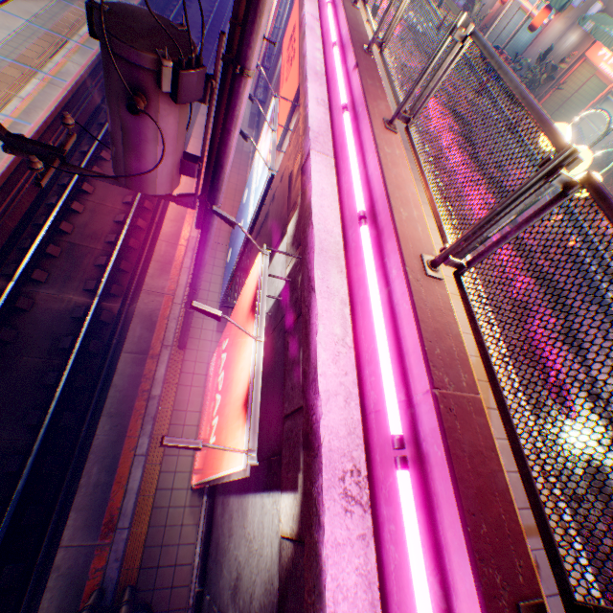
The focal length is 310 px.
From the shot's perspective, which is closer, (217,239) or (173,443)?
(173,443)

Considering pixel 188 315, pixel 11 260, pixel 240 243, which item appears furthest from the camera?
pixel 11 260

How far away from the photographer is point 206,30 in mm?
21234

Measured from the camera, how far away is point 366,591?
2.10 m

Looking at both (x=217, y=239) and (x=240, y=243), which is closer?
(x=240, y=243)

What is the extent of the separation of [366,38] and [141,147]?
5334mm

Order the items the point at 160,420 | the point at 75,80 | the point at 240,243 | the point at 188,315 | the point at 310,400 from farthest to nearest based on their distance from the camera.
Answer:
the point at 75,80, the point at 160,420, the point at 188,315, the point at 240,243, the point at 310,400

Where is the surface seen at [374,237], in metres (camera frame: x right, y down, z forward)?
(0.76, -0.77, 3.38)

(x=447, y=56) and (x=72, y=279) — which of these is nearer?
(x=447, y=56)

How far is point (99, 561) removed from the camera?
6.00 metres

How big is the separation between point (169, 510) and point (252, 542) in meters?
3.79

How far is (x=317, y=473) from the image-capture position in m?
2.44

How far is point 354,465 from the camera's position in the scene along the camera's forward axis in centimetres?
250

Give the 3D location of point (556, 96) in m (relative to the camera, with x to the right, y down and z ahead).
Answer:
(11.31, -9.53, 13.89)

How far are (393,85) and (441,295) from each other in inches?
152

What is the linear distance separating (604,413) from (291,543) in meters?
5.63

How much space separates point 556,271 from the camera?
7285 millimetres

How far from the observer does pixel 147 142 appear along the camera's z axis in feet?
10.9

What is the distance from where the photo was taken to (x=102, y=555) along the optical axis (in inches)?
239

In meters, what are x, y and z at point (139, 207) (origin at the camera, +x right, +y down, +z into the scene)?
(-6.38, -3.78, 11.70)

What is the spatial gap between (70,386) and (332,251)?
8.43 metres

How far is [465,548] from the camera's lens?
1758mm

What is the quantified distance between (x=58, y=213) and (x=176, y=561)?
10803mm
